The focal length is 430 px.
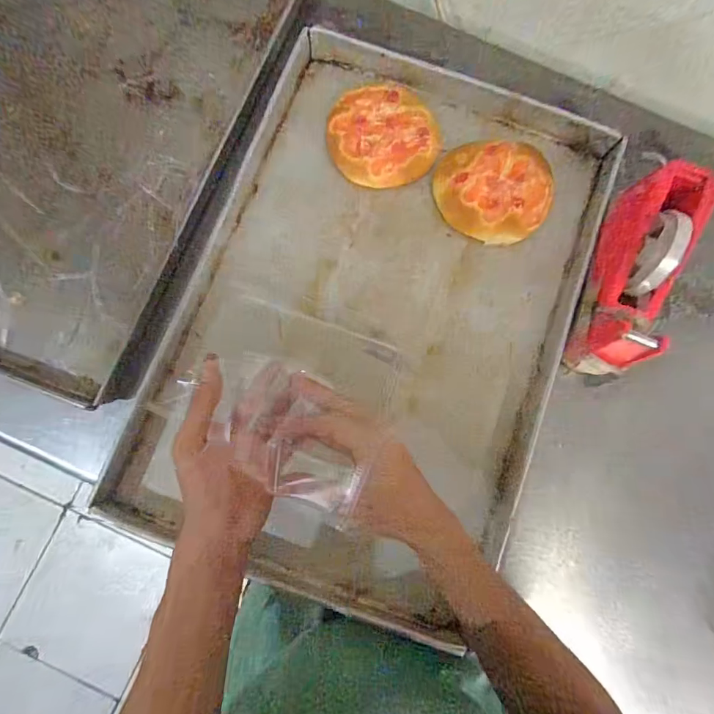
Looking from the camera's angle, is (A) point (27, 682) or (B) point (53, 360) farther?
(A) point (27, 682)

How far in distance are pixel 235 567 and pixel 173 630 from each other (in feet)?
0.177

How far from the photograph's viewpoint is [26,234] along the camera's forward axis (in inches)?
19.32

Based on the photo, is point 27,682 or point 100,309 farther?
point 27,682

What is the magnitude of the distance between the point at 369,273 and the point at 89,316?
0.321 metres

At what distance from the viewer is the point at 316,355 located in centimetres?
48.6

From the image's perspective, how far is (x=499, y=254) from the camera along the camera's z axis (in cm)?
51.1

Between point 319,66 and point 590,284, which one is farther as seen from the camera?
point 319,66

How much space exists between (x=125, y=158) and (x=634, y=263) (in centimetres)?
57.3

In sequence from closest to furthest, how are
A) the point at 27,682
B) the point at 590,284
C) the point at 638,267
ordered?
the point at 638,267
the point at 590,284
the point at 27,682

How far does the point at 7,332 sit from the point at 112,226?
0.165 m

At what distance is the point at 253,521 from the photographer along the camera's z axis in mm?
333

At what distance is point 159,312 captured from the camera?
49.3 cm

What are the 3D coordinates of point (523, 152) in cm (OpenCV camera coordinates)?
(19.0, -23.4, 49.3)

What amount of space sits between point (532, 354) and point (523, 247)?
0.420 ft

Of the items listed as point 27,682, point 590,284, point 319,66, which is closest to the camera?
point 590,284

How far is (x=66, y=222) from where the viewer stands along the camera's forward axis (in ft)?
1.627

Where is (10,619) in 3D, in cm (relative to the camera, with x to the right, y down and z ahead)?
(-103.9, 78.6, 129.1)

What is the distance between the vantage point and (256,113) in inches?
20.28

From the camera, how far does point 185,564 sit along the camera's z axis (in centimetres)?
30.8

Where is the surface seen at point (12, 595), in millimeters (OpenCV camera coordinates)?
(-1111, 771, 1389)

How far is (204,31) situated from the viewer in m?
0.559

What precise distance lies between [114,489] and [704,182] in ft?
2.149
